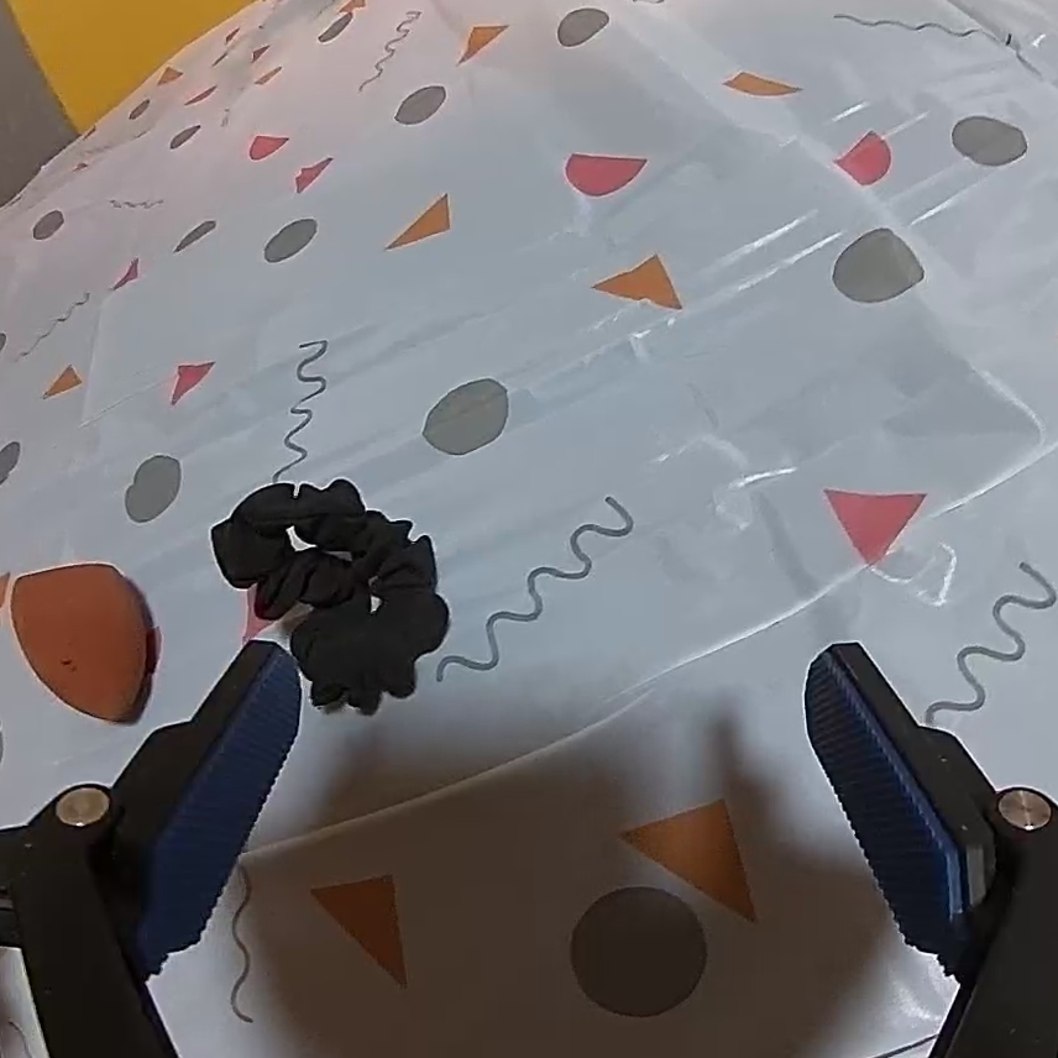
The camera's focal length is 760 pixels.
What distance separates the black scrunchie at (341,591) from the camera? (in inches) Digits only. 7.8
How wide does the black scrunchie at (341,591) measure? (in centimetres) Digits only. 6.5
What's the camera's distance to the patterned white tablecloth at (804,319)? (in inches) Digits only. 8.8
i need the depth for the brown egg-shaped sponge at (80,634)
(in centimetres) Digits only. 20.1
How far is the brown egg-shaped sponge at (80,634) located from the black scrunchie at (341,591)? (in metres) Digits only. 0.093
